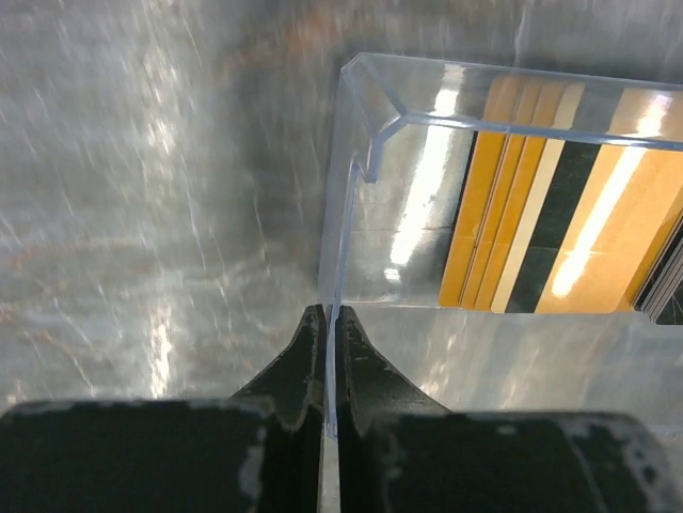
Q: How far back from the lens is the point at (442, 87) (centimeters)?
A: 13.9 centimeters.
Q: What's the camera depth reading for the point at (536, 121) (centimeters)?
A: 14.1 centimeters.
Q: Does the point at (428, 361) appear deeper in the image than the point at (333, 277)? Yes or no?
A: Yes.
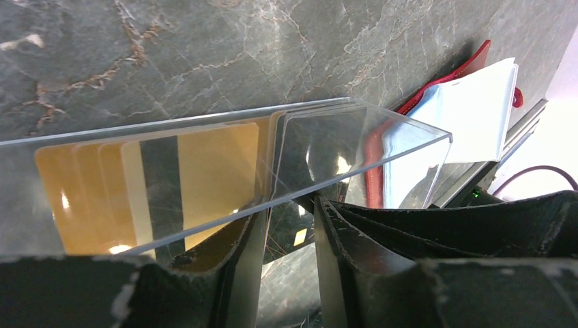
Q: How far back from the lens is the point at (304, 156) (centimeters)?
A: 14.6 centimeters.
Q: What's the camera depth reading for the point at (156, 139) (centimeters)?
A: 11.2 centimeters.
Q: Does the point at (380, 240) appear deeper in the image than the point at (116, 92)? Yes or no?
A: Yes.
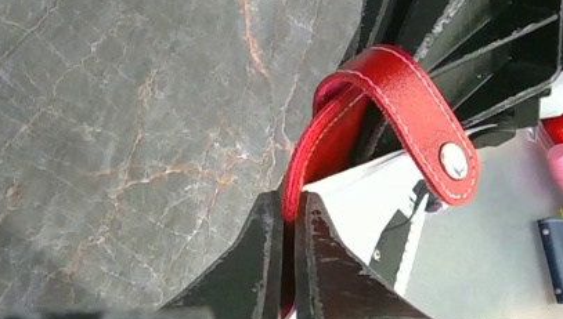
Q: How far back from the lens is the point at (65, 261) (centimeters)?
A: 31.8 centimeters.
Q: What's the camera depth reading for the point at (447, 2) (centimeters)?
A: 15.7 centimeters.
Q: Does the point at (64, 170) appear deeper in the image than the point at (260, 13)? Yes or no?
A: No.
